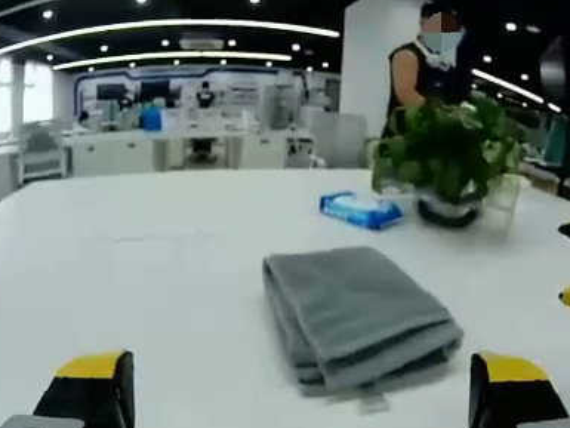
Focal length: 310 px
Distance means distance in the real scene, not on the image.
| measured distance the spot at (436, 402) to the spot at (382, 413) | 54 millimetres |
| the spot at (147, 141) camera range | 2458 millimetres |
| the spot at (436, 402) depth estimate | 219 millimetres |
